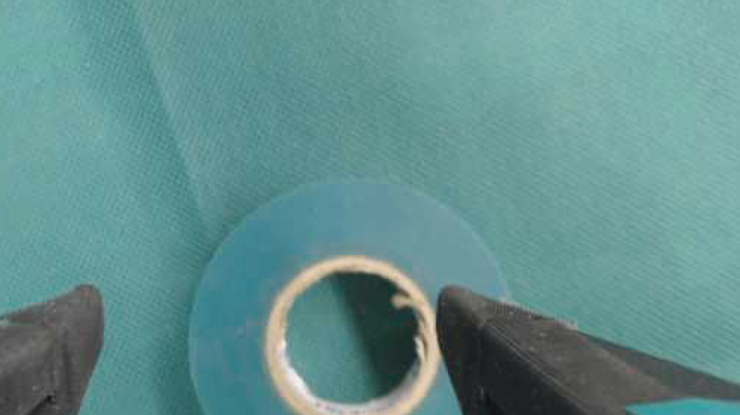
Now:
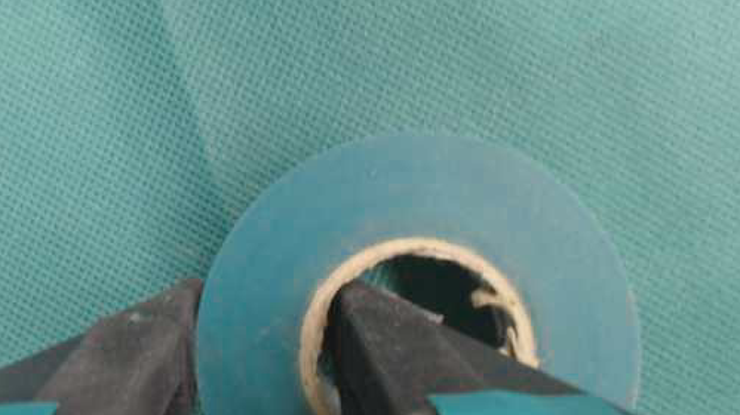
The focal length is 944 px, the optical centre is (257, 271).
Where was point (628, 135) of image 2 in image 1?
[513, 183]
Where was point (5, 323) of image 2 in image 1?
hidden
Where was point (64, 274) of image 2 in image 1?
hidden
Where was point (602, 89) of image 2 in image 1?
[493, 149]
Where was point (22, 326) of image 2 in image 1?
hidden
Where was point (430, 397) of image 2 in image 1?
on the gripper
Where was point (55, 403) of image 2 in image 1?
on the gripper
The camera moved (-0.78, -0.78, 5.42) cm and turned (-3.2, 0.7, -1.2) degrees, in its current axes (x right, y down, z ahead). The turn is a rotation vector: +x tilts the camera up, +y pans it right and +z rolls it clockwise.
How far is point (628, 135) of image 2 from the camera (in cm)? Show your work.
Match in image 1: (513, 183)
Lens distortion: small
Without the rotation = (513, 183) rotated by (3.2, -0.7, 1.2) degrees = (505, 135)
Parallax in x = 505 - 628 = -123 px
Pixels from centre = 505 - 257 = 248 px
Depth = (focal length × move right - pixels from centre × move ahead) / parallax = (944 × (-0.78) - 248 × 5.42) / (-123) = (-736.32 - 1344.16) / (-123) = -2080.48 / (-123) = 16.9 cm
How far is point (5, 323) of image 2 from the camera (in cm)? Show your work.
Match in image 1: hidden, so can't triangulate
Estimated depth ≈ 17.7 cm
